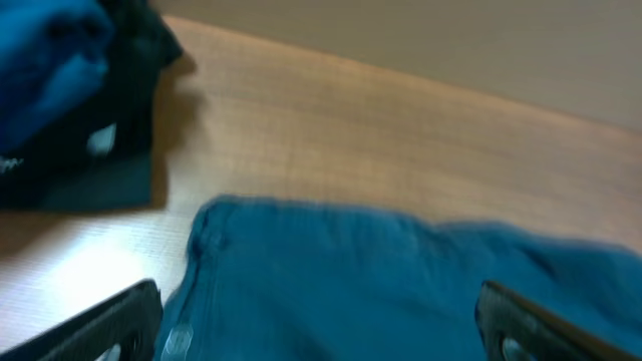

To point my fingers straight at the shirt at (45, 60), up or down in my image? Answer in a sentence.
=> That's a move up.
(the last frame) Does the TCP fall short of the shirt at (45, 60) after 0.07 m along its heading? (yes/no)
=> Yes.
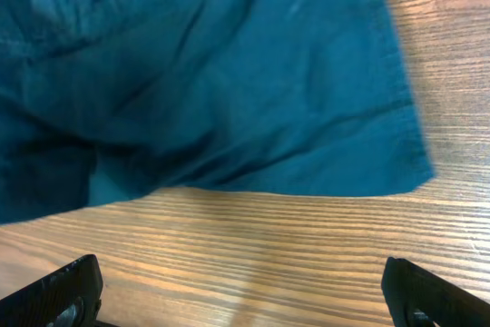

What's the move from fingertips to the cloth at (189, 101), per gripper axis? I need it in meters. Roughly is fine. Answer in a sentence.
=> Shift 0.05 m left, 0.01 m up and 0.18 m forward.
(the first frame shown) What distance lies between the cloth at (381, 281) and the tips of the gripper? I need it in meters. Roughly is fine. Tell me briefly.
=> Something like 0.21 m.
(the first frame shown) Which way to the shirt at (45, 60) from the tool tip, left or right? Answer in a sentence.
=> I'd say left.
